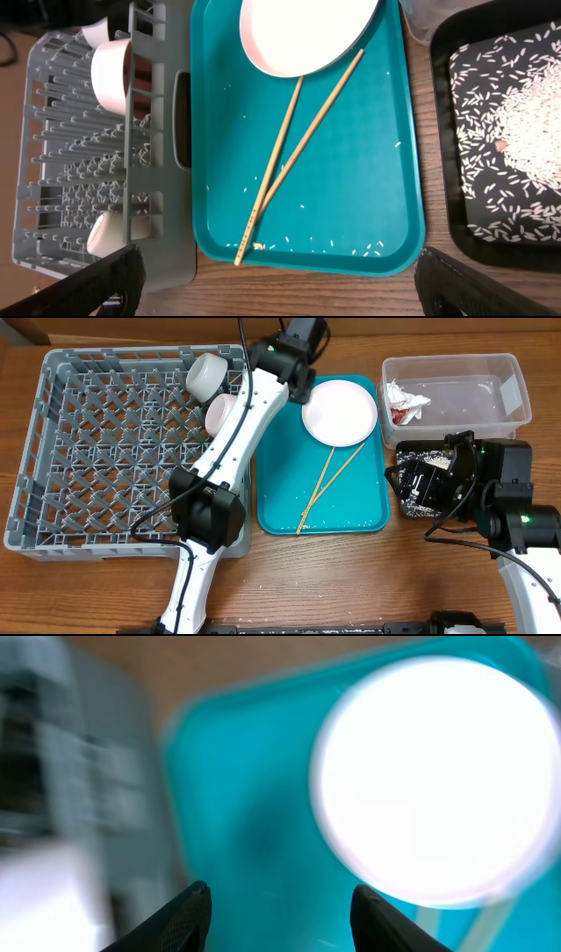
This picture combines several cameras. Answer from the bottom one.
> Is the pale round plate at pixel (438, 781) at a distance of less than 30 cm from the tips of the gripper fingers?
yes
